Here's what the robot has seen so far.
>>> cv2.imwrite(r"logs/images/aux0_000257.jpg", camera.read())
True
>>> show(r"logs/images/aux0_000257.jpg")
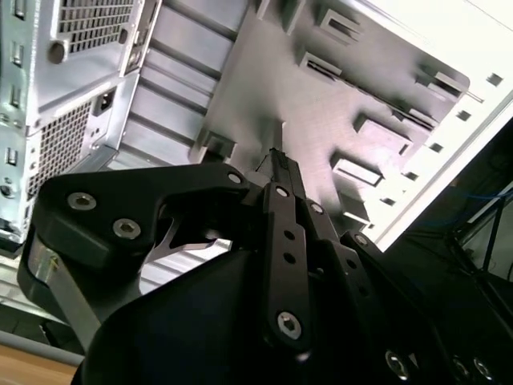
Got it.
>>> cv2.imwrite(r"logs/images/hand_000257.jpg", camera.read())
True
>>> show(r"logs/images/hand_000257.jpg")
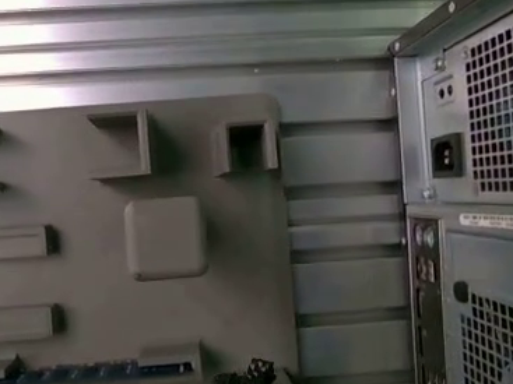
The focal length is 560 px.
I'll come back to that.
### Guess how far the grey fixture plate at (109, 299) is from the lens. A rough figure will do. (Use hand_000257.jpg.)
13 inches

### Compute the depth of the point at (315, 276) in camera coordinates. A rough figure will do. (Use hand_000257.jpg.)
14 inches

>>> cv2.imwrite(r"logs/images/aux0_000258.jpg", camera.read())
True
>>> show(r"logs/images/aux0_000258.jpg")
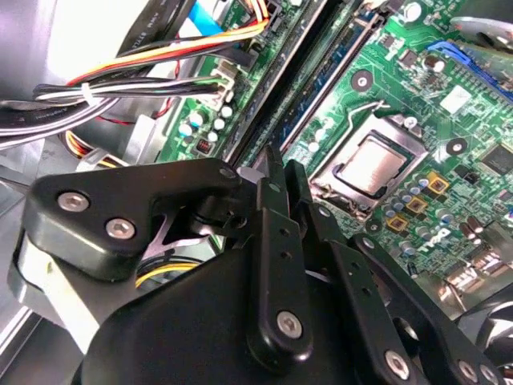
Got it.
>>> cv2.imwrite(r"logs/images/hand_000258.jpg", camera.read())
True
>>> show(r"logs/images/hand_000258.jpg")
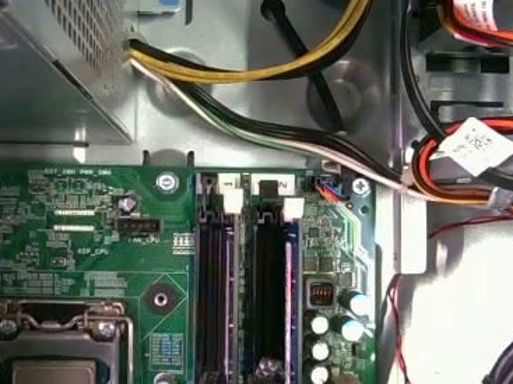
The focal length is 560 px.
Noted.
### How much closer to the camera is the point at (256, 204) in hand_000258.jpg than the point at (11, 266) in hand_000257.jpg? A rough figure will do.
5 inches

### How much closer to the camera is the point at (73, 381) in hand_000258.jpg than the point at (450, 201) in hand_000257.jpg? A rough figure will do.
5 inches

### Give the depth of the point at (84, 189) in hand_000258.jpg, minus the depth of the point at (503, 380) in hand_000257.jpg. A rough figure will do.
-2 inches

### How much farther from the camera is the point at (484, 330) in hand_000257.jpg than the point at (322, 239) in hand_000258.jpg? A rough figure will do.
2 inches

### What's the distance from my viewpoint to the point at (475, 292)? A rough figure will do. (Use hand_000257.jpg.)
11 inches

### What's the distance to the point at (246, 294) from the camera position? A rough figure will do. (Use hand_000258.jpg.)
8 inches

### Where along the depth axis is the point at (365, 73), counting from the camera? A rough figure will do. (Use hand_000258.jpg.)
9 inches

